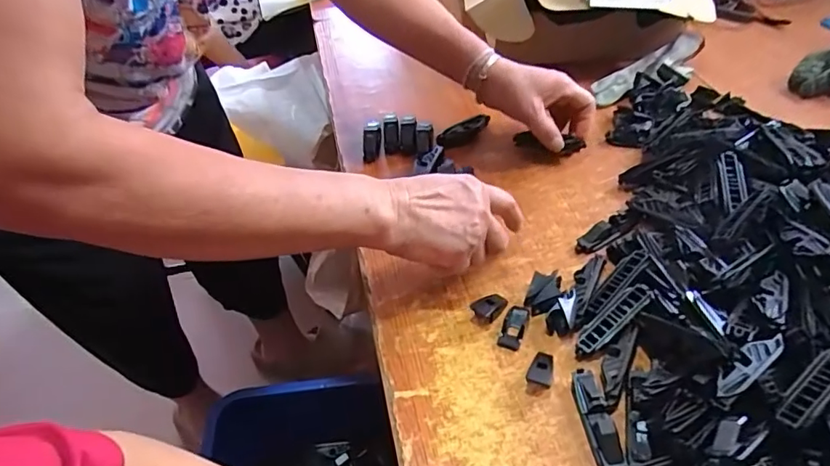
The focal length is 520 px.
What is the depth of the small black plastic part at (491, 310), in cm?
45.0
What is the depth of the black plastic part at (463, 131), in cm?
64.5
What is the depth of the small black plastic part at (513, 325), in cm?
44.4
